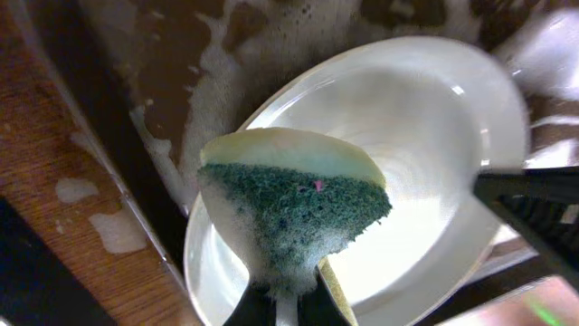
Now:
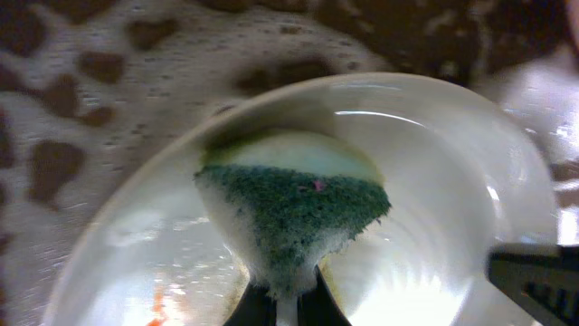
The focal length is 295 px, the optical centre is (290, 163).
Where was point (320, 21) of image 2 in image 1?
out of view
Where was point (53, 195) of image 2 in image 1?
[238, 46]
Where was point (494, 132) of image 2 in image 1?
[533, 65]
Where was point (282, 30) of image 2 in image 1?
out of view
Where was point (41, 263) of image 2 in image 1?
[217, 97]
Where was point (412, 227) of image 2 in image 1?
[458, 128]
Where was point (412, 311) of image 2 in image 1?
[440, 196]
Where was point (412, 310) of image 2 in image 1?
[440, 195]
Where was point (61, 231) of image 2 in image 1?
[236, 75]
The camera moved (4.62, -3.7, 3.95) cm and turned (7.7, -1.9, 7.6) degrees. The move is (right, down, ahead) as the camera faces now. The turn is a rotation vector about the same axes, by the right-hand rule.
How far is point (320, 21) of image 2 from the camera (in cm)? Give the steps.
Same point in image 1: out of view, so can't triangulate
Depth ≈ 9.0 cm
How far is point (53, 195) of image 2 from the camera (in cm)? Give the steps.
Same point in image 1: (238, 46)
Lens distortion: small
Without the rotation = (238, 46) rotated by (-7.7, 1.9, -7.6) degrees = (238, 97)
Parallax in x = 238 - 53 = 185 px
Pixels from centre = 238 - 290 = -52 px
Depth = (focal length × move right - pixels from centre × move ahead) / parallax = (295 × 4.62 - (-52) × 3.95) / 185 = (1362.9 - (-205.4)) / 185 = 1568.3 / 185 = 8.5 cm
